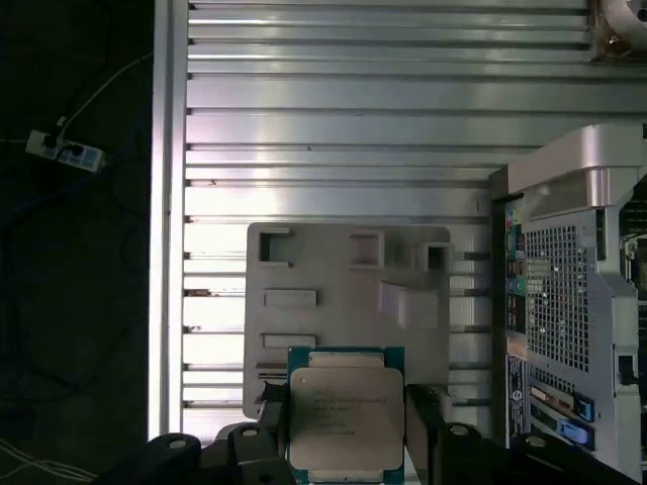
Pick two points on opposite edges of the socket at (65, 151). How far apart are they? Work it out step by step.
Physical size ≈ 24.4 cm
Opposite edges: (27, 140), (104, 163)
Size in pixels = √((104 − 27)² + (163 − 140)²) = 80 px
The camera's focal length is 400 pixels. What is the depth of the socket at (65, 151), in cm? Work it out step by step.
Depth = focal length × physical size ÷ size in pixels = 400 × 24.4 ÷ 80 = 122.0 cm
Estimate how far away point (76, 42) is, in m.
1.262
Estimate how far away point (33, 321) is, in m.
1.220
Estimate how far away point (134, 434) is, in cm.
122.0
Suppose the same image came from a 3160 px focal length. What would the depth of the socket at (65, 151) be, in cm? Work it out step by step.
Depth = focal length × physical size ÷ size in pixels = 3160 × 24.4 ÷ 80 = 963.8 cm
